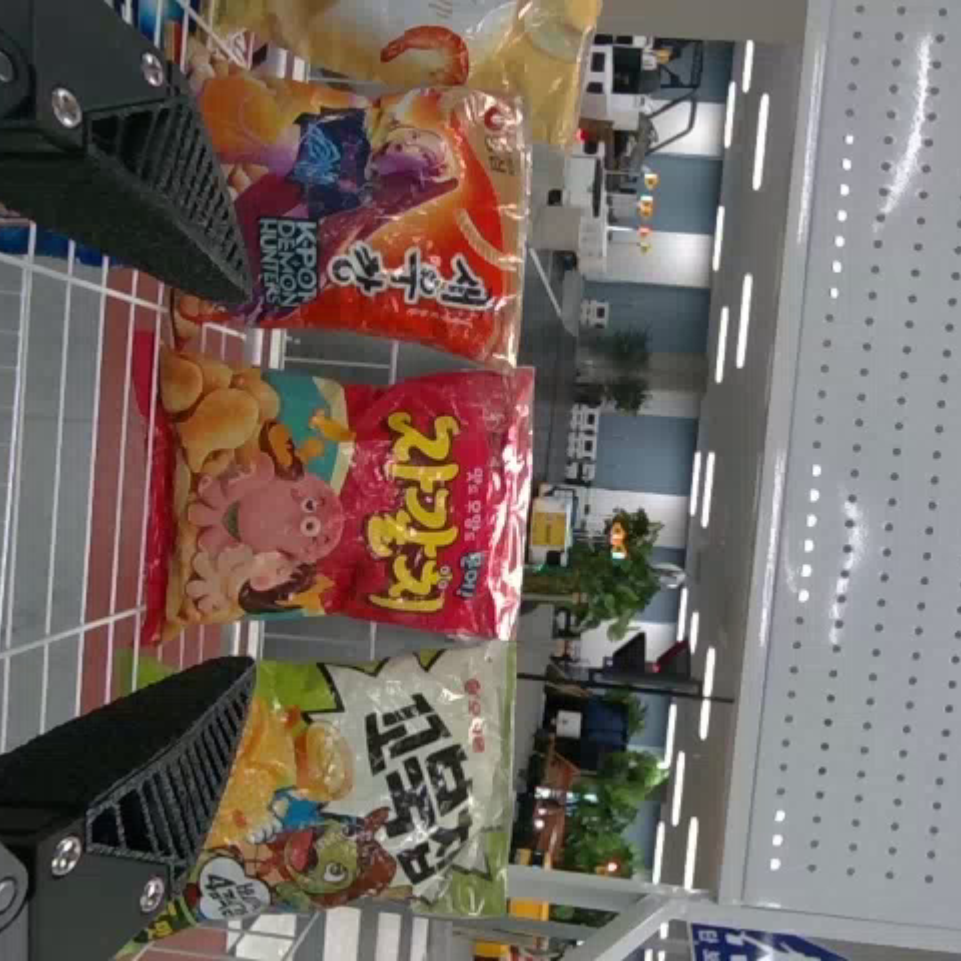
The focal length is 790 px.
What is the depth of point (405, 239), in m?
0.433
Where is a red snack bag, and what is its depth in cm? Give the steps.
Location: (311, 495)
Edge pixels: (150, 495), (524, 517)
Span in the image = √((524 - 150)² + (517 - 495)²) = 375 px
Actual span ≈ 21.5 cm
Depth = focal length · actual span / span in the image = 790 · 21.5 / 375 = 45.3 cm
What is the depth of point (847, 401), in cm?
49.7
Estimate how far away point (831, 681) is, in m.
0.499
